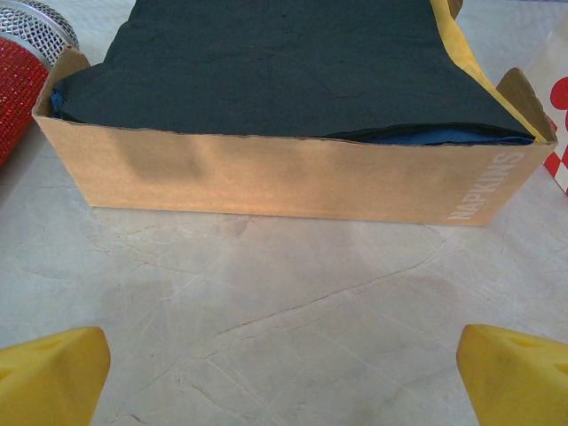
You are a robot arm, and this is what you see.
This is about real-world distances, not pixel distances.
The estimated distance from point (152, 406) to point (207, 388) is 2.0 cm.
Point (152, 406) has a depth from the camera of 12.5 cm.
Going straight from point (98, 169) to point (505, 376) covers 15.8 cm.
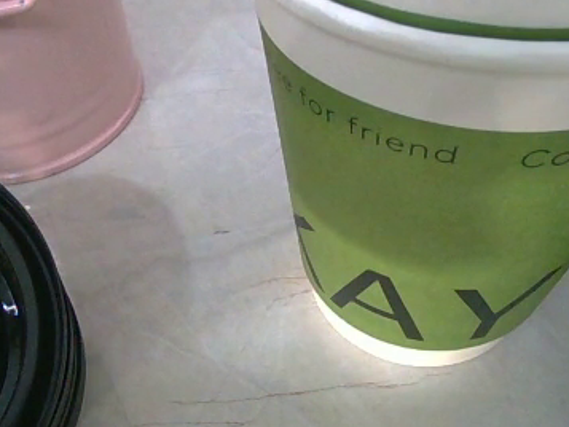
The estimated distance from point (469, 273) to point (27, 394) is 9.0 cm.
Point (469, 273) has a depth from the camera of 12.5 cm.
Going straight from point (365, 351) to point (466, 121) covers 9.6 cm.
